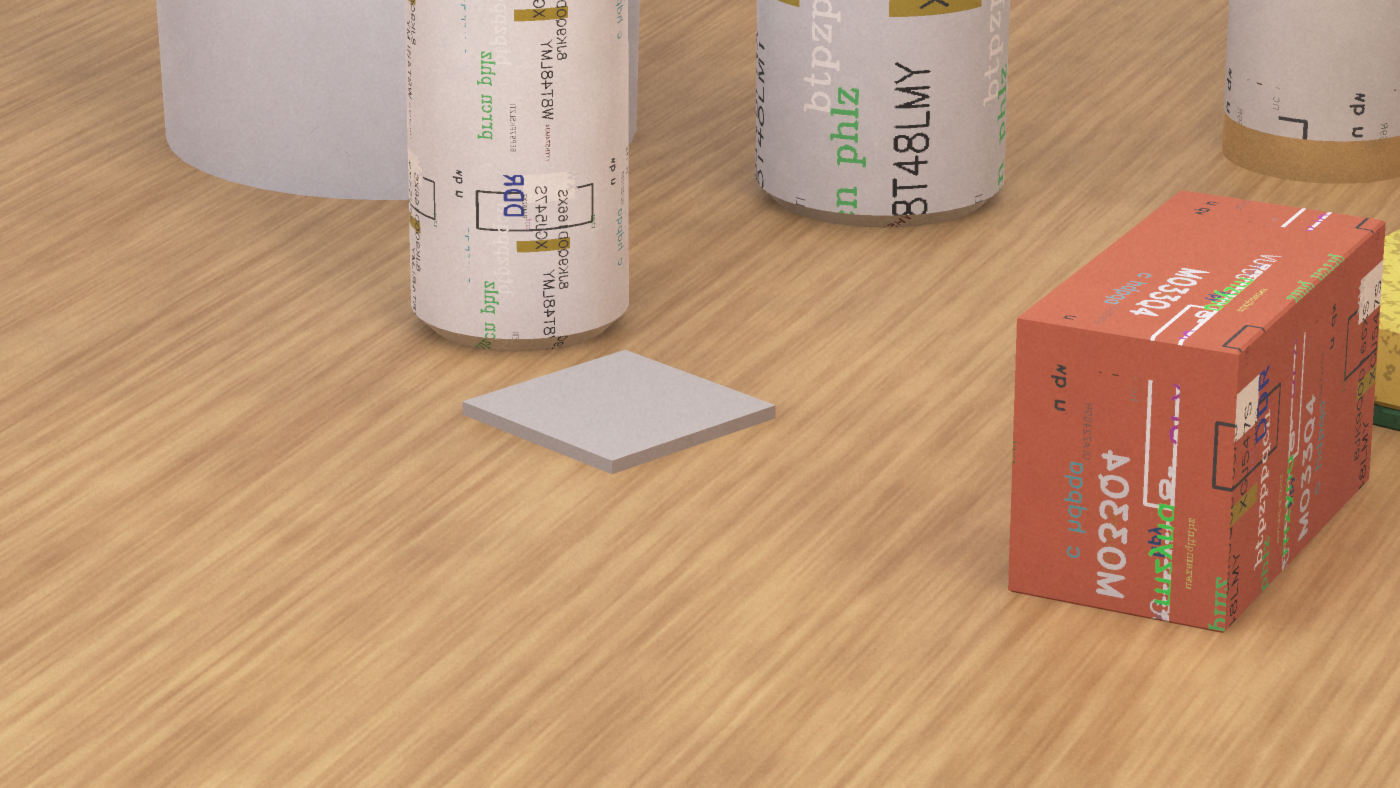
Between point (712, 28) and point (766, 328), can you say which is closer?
point (766, 328)

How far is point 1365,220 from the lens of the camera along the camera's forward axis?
112.7 cm

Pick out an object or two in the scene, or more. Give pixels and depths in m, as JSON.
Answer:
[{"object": "box", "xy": [1194, 408], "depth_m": 1.040}]

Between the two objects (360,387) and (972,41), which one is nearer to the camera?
(360,387)

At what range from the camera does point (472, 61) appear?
1215 mm

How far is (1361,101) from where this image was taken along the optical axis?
139.9 cm

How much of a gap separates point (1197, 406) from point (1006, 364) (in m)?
0.205

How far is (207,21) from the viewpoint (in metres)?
1.391

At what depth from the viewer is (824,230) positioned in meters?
1.360

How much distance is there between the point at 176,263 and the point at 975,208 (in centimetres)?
26.3

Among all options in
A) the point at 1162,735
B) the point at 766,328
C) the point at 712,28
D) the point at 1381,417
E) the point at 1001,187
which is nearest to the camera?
the point at 1162,735

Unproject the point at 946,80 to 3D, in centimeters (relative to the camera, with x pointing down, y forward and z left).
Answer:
(-10.1, 134.4, -8.0)

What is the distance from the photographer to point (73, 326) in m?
1.270

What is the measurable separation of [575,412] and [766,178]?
20.9cm

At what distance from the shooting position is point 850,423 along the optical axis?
1.195m

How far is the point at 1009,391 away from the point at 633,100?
0.274 m

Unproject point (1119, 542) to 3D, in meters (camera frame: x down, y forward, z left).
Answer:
(0.038, 1.062, -0.107)

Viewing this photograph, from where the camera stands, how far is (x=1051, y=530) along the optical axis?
1.069m
